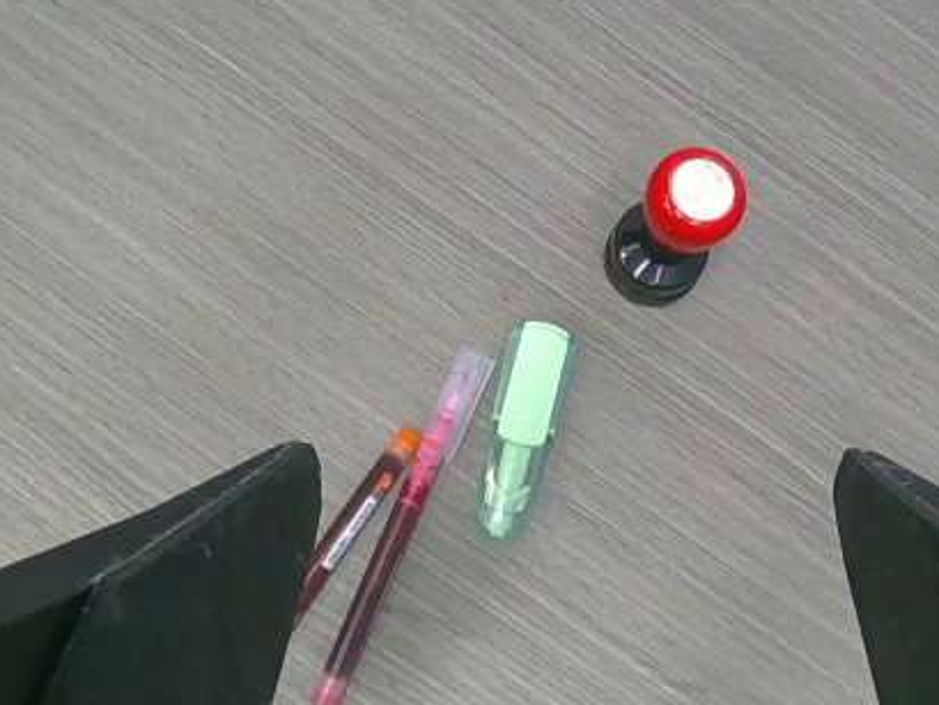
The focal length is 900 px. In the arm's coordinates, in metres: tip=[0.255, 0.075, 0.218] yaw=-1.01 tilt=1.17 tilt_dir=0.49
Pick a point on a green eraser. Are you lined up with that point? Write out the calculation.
Green eraser: at (524, 430)
Going straight down, the gripper lands at: (486, 554)
Gap right in the image ≈ 0.011 m
Gap up in the image ≈ 0.045 m
Image right, in the arm's axes = (cos(yaw), sin(yaw)) = (cos(-1.01), sin(-1.01)) = (0.532, -0.847)
Image up, in the arm's axes = (-sin(yaw), cos(yaw)) = (0.847, 0.532)
Move = gap right × image right + gap up × image up = 0.011 × (0.532, -0.847) + 0.045 × (0.847, 0.532) = (0.044, 0.015) m
Goal = tip + move = (0.255, 0.075) + (0.044, 0.015) = (0.299, 0.090) m
Distance to move = √(0.044² + 0.015²) = 0.046 m
Lined up (within 0.02 m)? 0.046 ≥ 0.02, so no
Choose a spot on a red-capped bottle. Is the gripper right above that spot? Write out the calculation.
Red-capped bottle: at (683, 219)
Going straight down, the gripper lands at: (486, 554)
Gap right in the image ≈ 0.056 m
Gap up in the image ≈ 0.109 m
Image right, in the arm's axes = (cos(yaw), sin(yaw)) = (cos(-1.01), sin(-1.01)) = (0.532, -0.847)
Image up, in the arm's axes = (-sin(yaw), cos(yaw)) = (0.847, 0.532)
Move = gap right × image right + gap up × image up = 0.056 × (0.532, -0.847) + 0.109 × (0.847, 0.532) = (0.122, 0.011) m
Goal = tip + move = (0.255, 0.075) + (0.122, 0.011) = (0.377, 0.086) m
Distance to move = √(0.122² + 0.011²) = 0.122 m
Lined up (within 0.02 m)? 0.122 ≥ 0.02, so no
